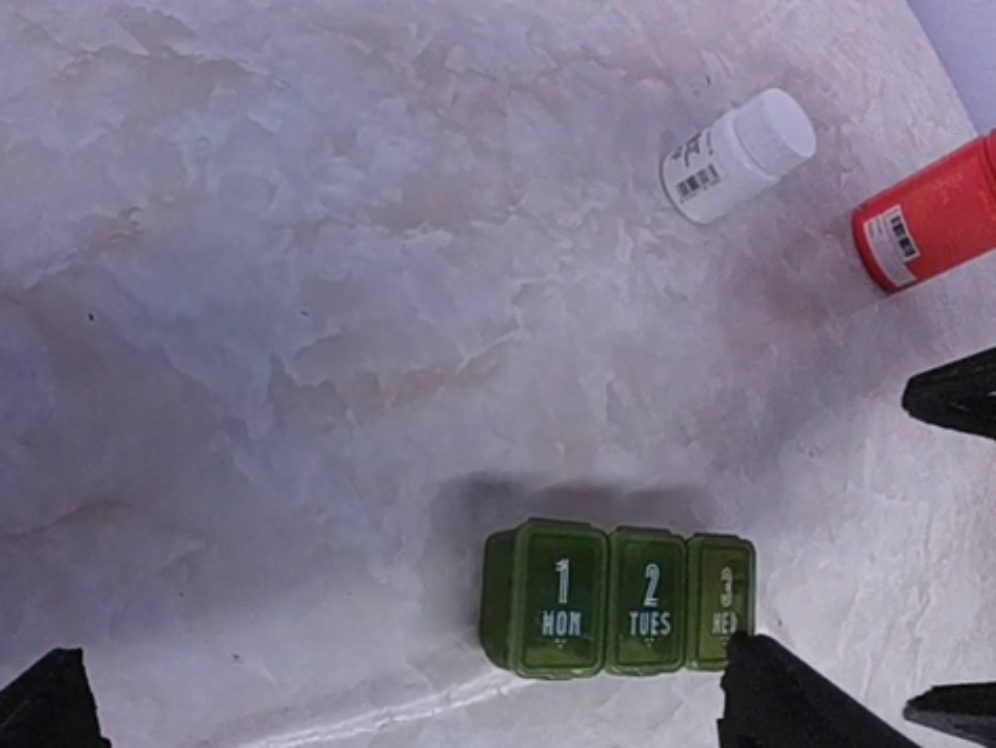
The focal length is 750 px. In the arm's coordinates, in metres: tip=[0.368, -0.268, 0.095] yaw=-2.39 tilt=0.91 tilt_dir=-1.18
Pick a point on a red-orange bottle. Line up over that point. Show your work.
Red-orange bottle: pixel (990, 192)
Going straight down, the gripper lands at: (266, 655)
Offset right in the picture ≈ 0.294 m
Offset up in the picture ≈ 0.158 m
Picture right, in the arm's axes = (cos(yaw), sin(yaw)) = (cos(-2.39), sin(-2.39)) = (-0.731, -0.683)
Picture up, in the arm's axes = (-sin(yaw), cos(yaw)) = (0.683, -0.731)
Move = offset right × picture right + offset up × picture up = 0.294 × (-0.731, -0.683) + 0.158 × (0.683, -0.731) = (-0.107, -0.316) m
New position = tip + move = (0.368, -0.268) + (-0.107, -0.316) = (0.261, -0.584) m
Distance to move = √((-0.107)² + (-0.316)²) = 0.334 m
Lined up before the move (within 0.02 m)? 0.334 ≥ 0.02, so no
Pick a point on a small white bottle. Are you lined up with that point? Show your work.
Small white bottle: pixel (761, 140)
Going straight down, the gripper lands at: (266, 655)
Offset right in the picture ≈ 0.155 m
Offset up in the picture ≈ 0.157 m
Picture right, in the arm's axes = (cos(yaw), sin(yaw)) = (cos(-2.39), sin(-2.39)) = (-0.731, -0.683)
Picture up, in the arm's axes = (-sin(yaw), cos(yaw)) = (0.683, -0.731)
Move = offset right × picture right + offset up × picture up = 0.155 × (-0.731, -0.683) + 0.157 × (0.683, -0.731) = (-0.006, -0.221) m
New position = tip + move = (0.368, -0.268) + (-0.006, -0.221) = (0.362, -0.489) m
Distance to move = √((-0.006)² + (-0.221)²) = 0.221 m
Lined up (within 0.02 m)? 0.221 ≥ 0.02, so no
